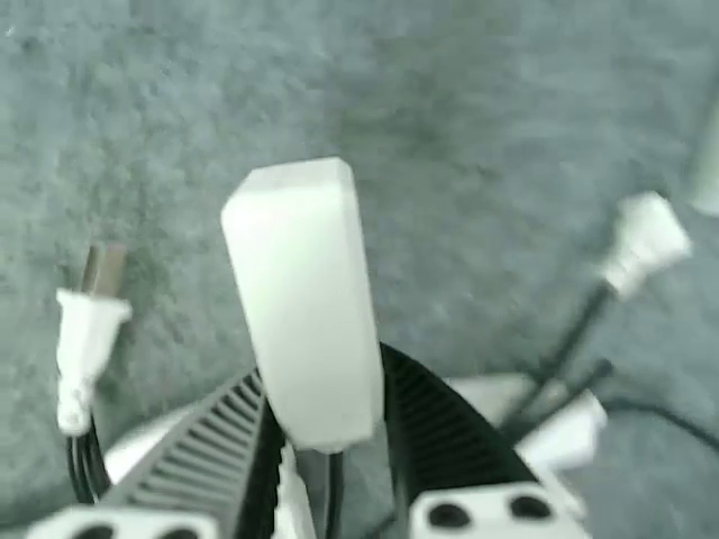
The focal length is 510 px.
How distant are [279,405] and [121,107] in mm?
104

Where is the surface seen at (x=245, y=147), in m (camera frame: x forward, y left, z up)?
(0.159, 0.032, 0.036)

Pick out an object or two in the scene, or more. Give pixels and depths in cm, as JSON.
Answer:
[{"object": "white block", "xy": [300, 298], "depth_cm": 9.2}]

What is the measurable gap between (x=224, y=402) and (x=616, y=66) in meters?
0.159

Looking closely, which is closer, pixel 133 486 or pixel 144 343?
pixel 133 486

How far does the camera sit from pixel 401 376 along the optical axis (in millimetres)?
113

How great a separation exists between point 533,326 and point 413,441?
0.350 ft

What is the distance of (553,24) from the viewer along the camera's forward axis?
16.1cm

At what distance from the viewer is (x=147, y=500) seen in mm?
79

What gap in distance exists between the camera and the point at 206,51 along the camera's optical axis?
0.152m

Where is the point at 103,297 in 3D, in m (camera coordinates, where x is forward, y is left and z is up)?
(0.156, 0.074, -0.010)

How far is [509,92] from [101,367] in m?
0.157

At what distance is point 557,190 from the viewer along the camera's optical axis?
0.175 metres

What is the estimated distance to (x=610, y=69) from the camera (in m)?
0.167

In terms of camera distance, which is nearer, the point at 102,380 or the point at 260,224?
the point at 260,224

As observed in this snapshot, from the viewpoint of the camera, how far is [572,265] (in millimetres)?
181

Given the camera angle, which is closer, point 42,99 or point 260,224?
point 260,224

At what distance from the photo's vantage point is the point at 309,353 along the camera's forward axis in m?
0.097
